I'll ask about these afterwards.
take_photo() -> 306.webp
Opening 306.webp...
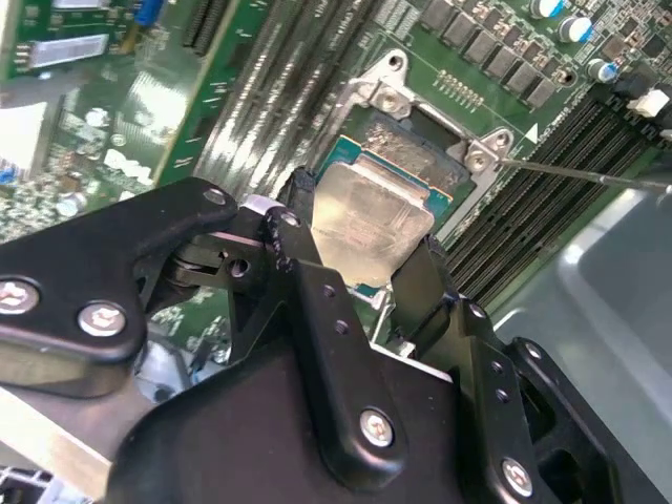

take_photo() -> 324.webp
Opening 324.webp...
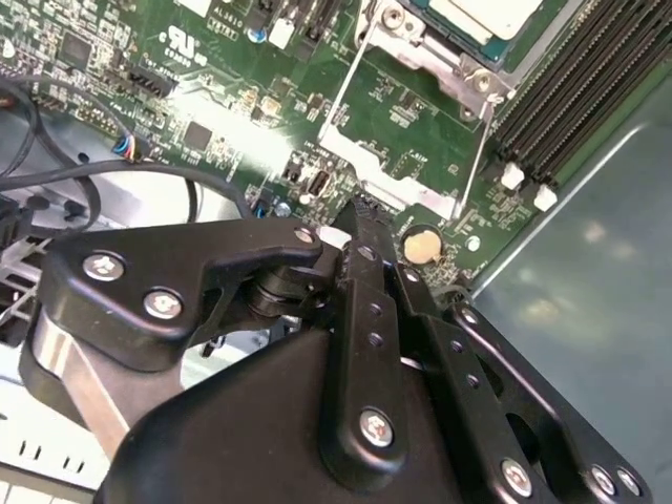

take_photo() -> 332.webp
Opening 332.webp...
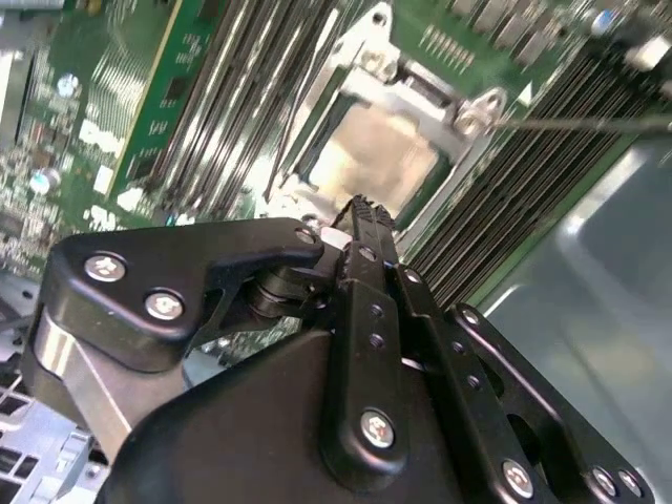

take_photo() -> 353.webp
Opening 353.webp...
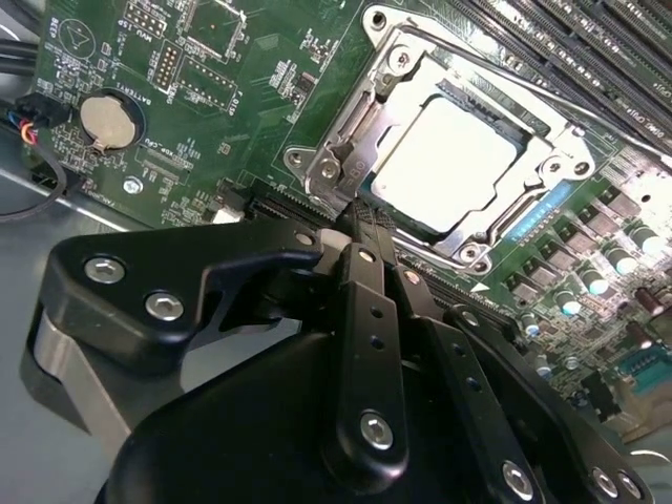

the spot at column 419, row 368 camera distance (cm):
9.3
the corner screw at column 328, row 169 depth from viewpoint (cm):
15.8
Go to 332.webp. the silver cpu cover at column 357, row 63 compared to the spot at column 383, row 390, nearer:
spot at column 383, row 390
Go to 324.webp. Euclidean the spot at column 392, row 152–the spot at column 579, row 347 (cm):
11.5
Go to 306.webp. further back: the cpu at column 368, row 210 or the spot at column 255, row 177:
spot at column 255, row 177
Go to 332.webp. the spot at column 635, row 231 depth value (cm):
16.2
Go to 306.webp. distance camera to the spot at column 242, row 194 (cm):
18.7
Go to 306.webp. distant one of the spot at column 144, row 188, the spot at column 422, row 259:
spot at column 144, row 188
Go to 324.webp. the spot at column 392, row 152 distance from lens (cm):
19.6
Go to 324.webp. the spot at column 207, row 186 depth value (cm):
19.8
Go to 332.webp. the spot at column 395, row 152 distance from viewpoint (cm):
17.1
